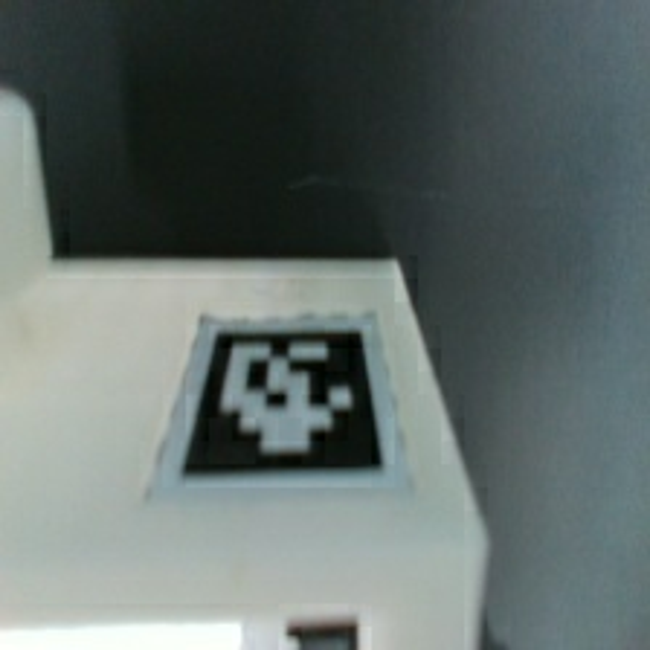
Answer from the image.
1. From where this photo was taken, how far away is the surface at 291,33? Reply in plain English.
7.4 cm.
2. Work out how far the surface at 538,282 is from the surface at 613,369. Reply in plain English.
Straight line: 1.9 cm.
3. please estimate depth for the surface at 187,245
Reply in plain English.
Roughly 8.0 cm from the viewpoint.
